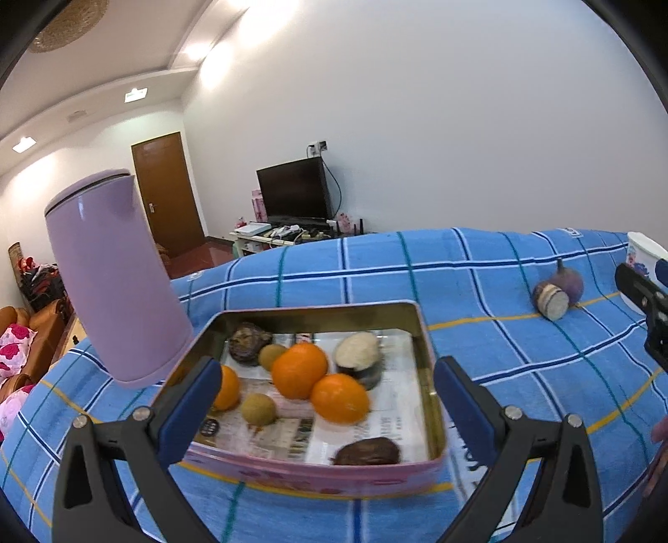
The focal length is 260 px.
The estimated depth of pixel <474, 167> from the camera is 1021 millimetres.
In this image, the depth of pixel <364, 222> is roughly 1673 millimetres.
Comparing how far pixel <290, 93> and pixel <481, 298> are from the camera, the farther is pixel <290, 93>.
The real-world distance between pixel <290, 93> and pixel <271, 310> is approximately 2023 millimetres.
